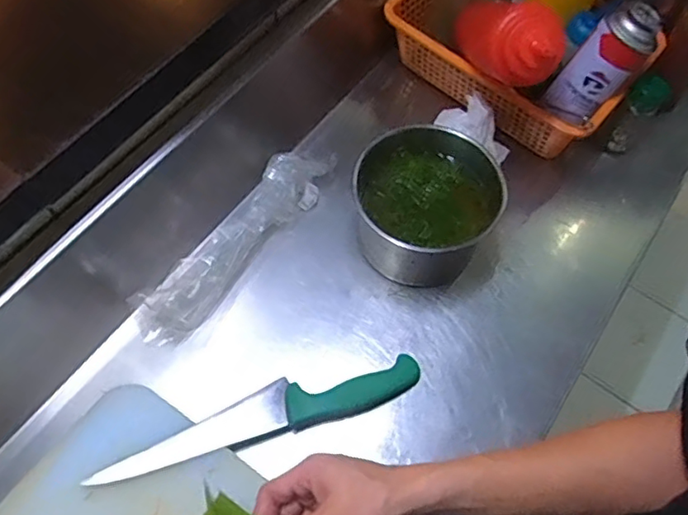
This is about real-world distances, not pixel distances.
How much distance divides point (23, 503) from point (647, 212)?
777 mm

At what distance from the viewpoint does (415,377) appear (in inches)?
23.86

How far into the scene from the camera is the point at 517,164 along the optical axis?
745 millimetres

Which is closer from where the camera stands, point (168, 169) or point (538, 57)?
point (538, 57)

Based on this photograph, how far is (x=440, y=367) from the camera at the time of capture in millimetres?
619

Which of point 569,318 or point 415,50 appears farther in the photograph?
point 415,50

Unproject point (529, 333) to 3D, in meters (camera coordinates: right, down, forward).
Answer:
(0.205, 0.085, 0.645)

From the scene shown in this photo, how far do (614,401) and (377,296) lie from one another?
1.035m

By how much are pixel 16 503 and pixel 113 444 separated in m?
0.091

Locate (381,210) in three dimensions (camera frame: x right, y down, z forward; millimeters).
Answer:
(40, -51, 631)

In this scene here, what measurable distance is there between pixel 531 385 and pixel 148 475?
386mm

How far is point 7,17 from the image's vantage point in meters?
1.000

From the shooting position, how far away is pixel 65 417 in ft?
1.939

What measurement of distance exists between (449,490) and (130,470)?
0.961 feet

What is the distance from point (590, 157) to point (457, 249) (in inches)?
11.71

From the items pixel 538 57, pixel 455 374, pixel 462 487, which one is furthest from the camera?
pixel 455 374

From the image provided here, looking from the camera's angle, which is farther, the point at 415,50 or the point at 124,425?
the point at 415,50

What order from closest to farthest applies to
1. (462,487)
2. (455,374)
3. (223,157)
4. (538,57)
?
(462,487)
(538,57)
(455,374)
(223,157)

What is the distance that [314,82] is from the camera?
878 mm

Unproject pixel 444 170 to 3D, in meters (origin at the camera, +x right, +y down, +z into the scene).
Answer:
(0.111, -0.096, 0.647)

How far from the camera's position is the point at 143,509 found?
528mm

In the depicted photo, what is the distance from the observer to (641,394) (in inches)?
56.19

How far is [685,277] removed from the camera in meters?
1.509
